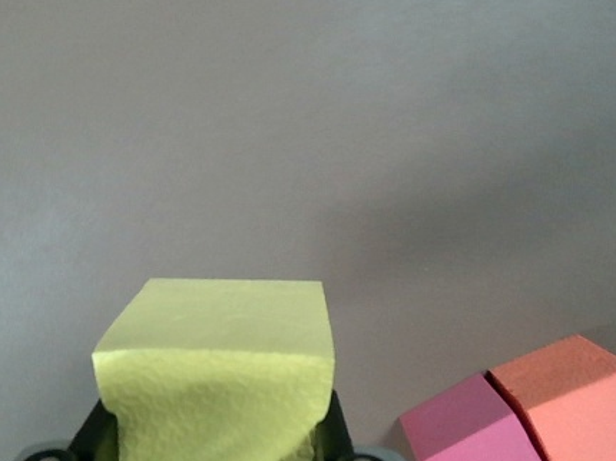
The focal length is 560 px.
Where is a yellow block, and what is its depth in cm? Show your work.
Pixel: (214, 368)
Endpoints: (119, 420), (320, 420)
Size in the image = 320 − 119 = 201 px
True size ≈ 5.1 cm
Depth = focal length × true size / size in the image = 560 × 5.1 / 201 = 14.2 cm
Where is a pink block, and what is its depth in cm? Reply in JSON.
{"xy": [466, 428], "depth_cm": 30.8}
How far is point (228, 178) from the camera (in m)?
0.35
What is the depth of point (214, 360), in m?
0.14
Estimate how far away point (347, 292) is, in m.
0.35
